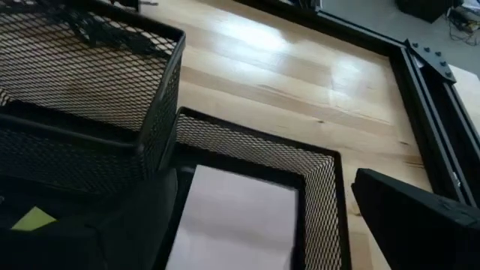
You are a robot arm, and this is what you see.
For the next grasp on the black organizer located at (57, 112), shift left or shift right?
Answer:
left
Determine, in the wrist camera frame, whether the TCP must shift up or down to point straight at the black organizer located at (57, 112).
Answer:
up
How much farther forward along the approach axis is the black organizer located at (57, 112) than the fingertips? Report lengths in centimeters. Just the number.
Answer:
6.5
